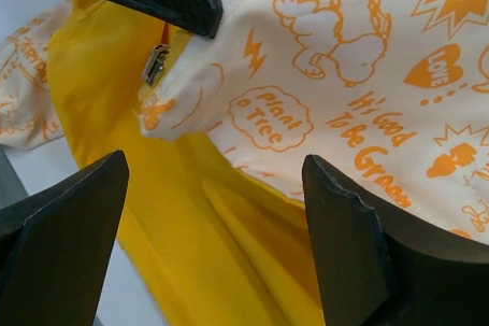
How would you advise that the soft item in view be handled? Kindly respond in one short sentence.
It should be pinched gently at an edge or fold and moved slowly, so that it does not snag or bunch up.

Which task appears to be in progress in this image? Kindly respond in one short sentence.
The gripper appears to be handling or arranging a piece of fabric, possibly to fold or spread it.

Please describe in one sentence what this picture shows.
The picture shows a close view of yellow fabric with a white lining printed with orange cartoon drawings and lettering, lying on a pale surface with the dark fingers of a gripper in front of it.

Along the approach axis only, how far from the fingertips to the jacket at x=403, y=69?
4.5 cm

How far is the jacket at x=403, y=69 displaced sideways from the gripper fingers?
7.8 cm right

